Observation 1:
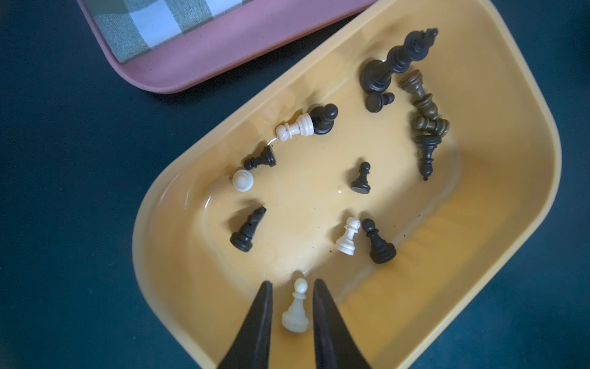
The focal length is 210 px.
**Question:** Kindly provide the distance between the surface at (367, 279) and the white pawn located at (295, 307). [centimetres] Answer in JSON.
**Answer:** {"estimate_cm": 6.3}

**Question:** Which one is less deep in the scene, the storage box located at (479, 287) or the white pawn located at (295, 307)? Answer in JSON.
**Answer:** {"estimate": "storage box"}

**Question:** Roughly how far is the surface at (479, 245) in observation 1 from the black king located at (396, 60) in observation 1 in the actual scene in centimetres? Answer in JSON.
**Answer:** {"estimate_cm": 13.0}

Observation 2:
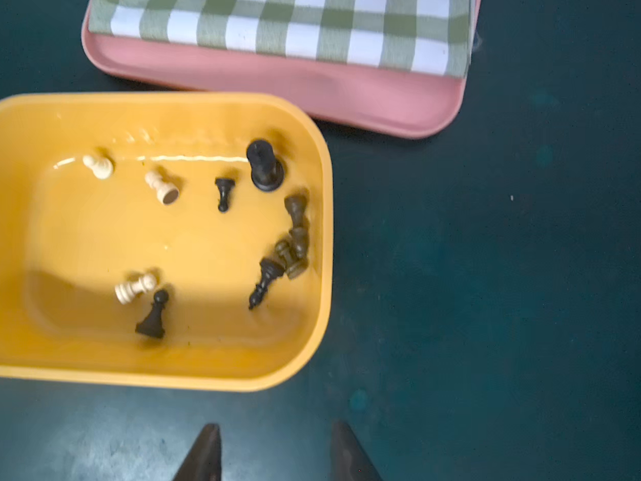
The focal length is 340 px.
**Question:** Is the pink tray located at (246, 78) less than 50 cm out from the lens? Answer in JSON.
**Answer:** {"estimate": true}

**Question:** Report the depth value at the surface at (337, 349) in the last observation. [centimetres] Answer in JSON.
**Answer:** {"estimate_cm": 26.2}

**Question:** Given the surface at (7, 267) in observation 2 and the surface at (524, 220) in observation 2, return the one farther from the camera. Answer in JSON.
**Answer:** {"estimate": "surface at (524, 220) in observation 2"}

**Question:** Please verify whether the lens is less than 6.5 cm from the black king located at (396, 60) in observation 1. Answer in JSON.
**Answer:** {"estimate": false}

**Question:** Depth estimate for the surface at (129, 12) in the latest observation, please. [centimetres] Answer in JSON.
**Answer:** {"estimate_cm": 26.5}

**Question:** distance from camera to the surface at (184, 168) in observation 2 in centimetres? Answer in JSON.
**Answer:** {"estimate_cm": 26.9}

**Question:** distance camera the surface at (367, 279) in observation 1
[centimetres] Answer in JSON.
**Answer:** {"estimate_cm": 17.3}

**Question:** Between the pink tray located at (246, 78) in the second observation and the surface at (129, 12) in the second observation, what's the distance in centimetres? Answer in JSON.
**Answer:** {"estimate_cm": 10.9}

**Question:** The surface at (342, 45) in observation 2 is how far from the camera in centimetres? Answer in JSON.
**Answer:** {"estimate_cm": 27.2}

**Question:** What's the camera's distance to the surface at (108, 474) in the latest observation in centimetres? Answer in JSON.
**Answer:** {"estimate_cm": 23.2}

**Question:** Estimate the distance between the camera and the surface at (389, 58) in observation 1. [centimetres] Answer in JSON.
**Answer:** {"estimate_cm": 14.3}

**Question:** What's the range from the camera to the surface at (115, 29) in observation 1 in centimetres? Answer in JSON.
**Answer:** {"estimate_cm": 13.2}

